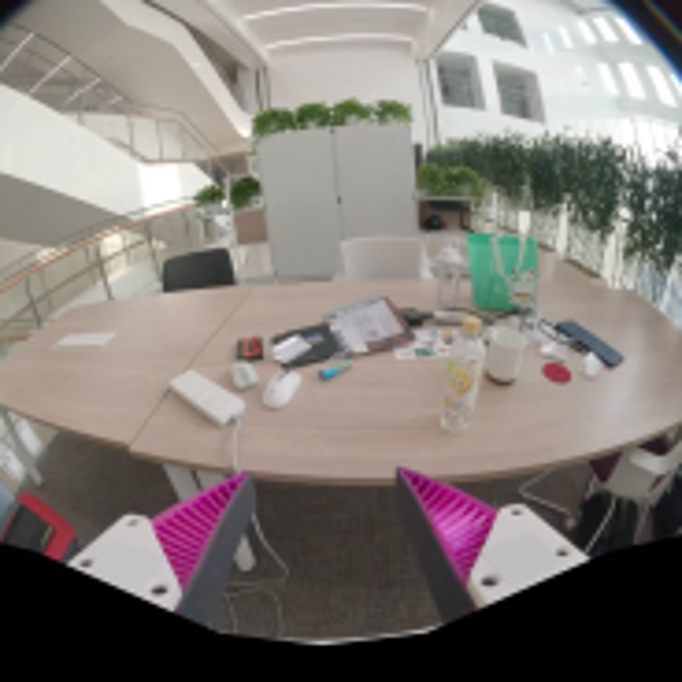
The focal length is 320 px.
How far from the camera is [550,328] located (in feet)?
2.99

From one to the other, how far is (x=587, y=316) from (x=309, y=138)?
2.93 metres

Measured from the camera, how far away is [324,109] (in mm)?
2734

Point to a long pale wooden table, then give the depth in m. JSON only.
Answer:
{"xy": [131, 376], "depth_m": 0.830}

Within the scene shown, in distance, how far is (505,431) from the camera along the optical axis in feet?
1.86

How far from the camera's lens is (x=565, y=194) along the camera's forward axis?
2.69 metres

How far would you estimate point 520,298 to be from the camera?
975 mm

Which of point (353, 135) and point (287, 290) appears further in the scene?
point (353, 135)

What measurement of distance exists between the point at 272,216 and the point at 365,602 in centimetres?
331.0

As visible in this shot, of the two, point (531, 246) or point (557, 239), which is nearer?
point (531, 246)

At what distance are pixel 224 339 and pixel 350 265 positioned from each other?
701 millimetres

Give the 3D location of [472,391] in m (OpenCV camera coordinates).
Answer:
(0.228, 0.084, 0.524)

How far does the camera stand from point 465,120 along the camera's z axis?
6.93 meters

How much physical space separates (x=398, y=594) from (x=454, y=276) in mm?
1119

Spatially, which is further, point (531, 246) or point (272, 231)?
point (272, 231)

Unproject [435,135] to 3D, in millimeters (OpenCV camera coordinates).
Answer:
(2696, -5705, 7387)

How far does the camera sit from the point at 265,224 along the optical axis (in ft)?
10.68

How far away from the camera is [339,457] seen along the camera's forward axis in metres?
0.56
